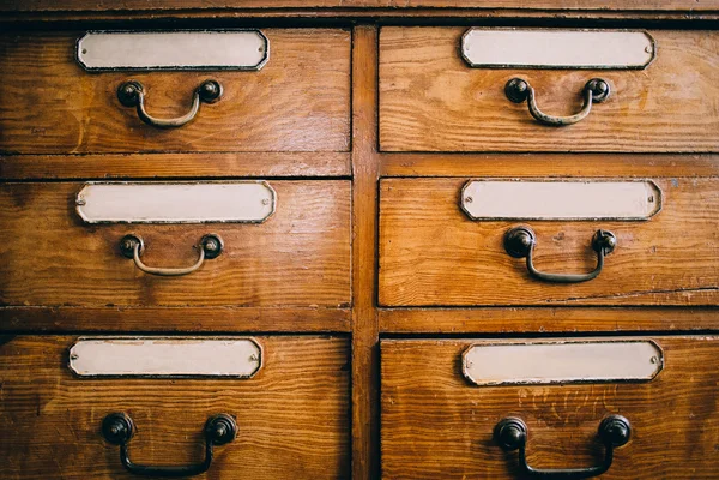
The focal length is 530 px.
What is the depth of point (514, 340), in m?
0.380
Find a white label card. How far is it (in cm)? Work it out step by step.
Position in the image: (176, 203)
Opposite edges: (76, 203), (275, 201)
Apparent size = √((275 − 76)² + (203 − 201)²) = 199 px
True size ≈ 14.2 cm
Depth = focal length × true size ÷ apparent size = 530 × 14.2 ÷ 199 = 37.8 cm
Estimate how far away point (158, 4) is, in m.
0.375
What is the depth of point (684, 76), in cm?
38.3
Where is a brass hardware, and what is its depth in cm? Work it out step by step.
Position in the image: (126, 431)
Opposite edges: (107, 441), (234, 438)
Apparent size = √((234 − 107)² + (441 − 438)²) = 127 px
True size ≈ 8.9 cm
Depth = focal length × true size ÷ apparent size = 530 × 8.9 ÷ 127 = 37.1 cm
